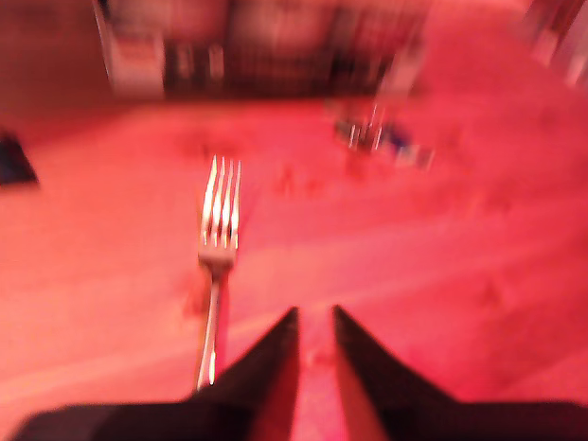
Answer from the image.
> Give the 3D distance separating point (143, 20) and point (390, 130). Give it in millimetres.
252 mm.
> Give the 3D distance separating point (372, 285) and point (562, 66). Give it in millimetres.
606 mm.
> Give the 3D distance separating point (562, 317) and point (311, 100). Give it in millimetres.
305 mm.
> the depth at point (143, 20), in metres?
0.345 m.
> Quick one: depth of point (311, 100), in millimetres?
446 mm.
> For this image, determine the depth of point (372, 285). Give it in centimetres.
32.0 cm.
